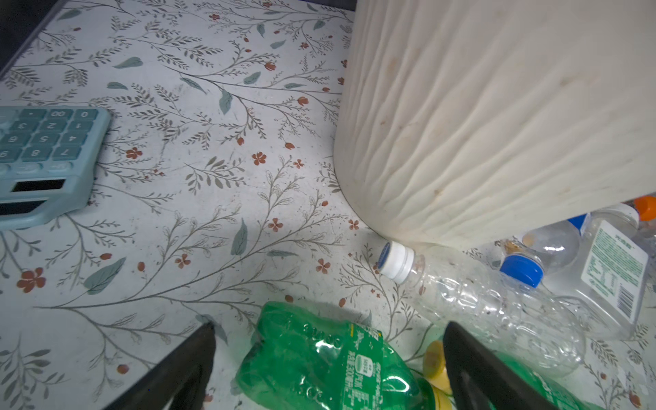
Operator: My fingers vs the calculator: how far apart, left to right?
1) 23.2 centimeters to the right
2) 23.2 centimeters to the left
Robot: 2
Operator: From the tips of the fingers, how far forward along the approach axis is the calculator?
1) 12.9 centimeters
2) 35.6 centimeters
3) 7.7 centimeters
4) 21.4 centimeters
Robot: 1
